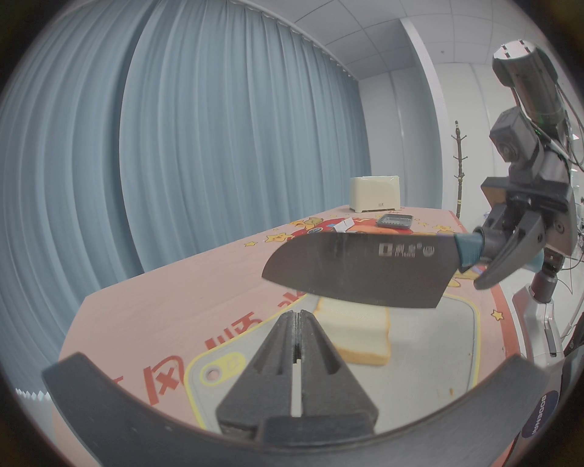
Which one is farther, camera-wise: the spot at (209, 169) or the spot at (283, 277)?
A: the spot at (283, 277)
B: the spot at (209, 169)
B: the spot at (209, 169)
What distance is the spot at (409, 177) from the camera at?
A: 55.6 centimeters
B: 214.6 centimeters
C: 136.8 centimeters
D: 87.2 centimeters
B: 214.6 centimeters
Estimate the true distance between the spot at (283, 277) and the spot at (381, 316).
A: 5.8 centimeters
B: 3.3 centimeters
C: 18.2 centimeters
D: 10.3 centimeters
D: 10.3 centimeters
How far would I have to move to get from the spot at (409, 177) to the spot at (371, 264) in a straight line?
A: 292.4 centimeters
B: 149.5 centimeters
C: 76.5 centimeters
A: 292.4 centimeters
Give the range difference of the spot at (229, 232) relative to the spot at (371, 264).
A: 132.2 centimeters
B: 58.7 centimeters
C: 88.1 centimeters
C: 88.1 centimeters
